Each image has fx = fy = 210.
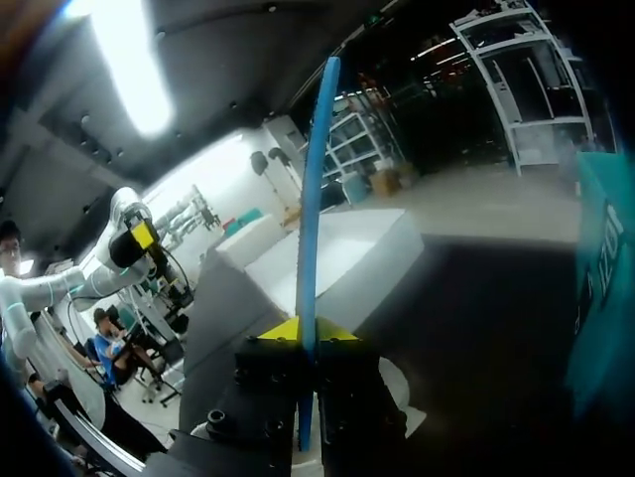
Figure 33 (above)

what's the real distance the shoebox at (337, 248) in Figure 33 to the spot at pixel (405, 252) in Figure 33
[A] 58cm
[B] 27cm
[B] 27cm

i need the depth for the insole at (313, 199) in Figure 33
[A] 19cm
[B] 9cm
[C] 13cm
[B] 9cm

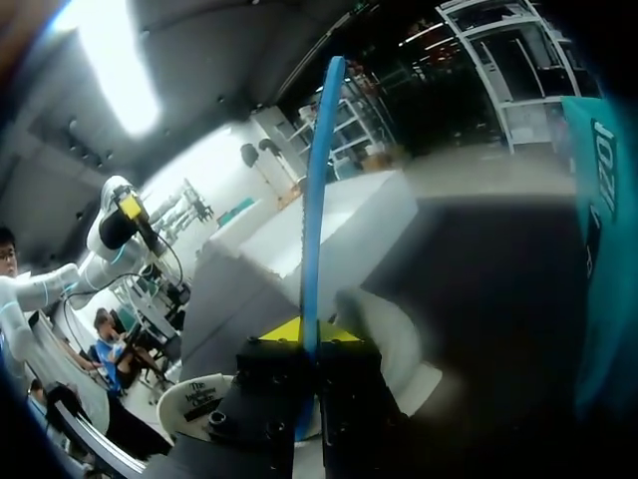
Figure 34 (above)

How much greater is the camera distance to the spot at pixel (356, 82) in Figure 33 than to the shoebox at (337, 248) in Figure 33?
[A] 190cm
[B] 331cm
[A] 190cm

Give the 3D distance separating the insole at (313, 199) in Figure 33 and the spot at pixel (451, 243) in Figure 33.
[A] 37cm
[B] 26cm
[A] 37cm

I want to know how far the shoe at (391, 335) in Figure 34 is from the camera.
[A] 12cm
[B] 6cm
[A] 12cm

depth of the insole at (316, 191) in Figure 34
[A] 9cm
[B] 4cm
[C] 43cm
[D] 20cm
[A] 9cm

